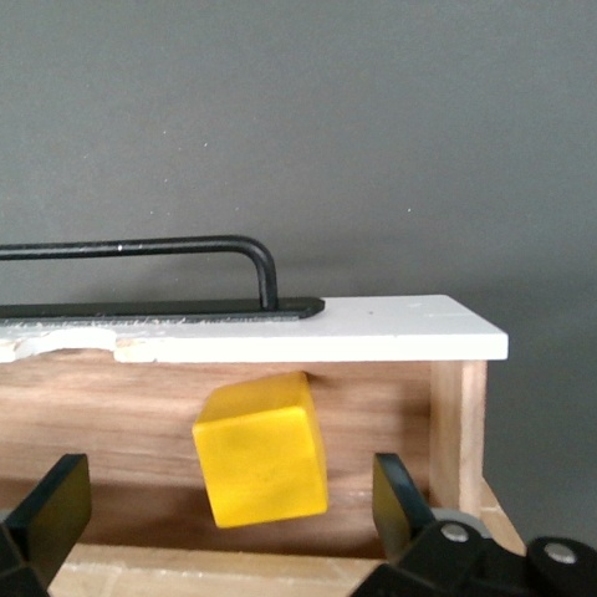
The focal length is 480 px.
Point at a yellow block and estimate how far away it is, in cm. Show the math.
Pixel: (256, 434)
Opposite edges: (246, 383), (275, 519)
Apparent size = sqrt((275 - 246)^2 + (519 - 383)^2) = 139 px
True size: about 6.0 cm
Distance = focal length * true size / apparent size = 480 * 6.0 / 139 = 20.7 cm
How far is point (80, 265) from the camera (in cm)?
36.7
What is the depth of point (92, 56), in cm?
33.6
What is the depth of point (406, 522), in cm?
11.4
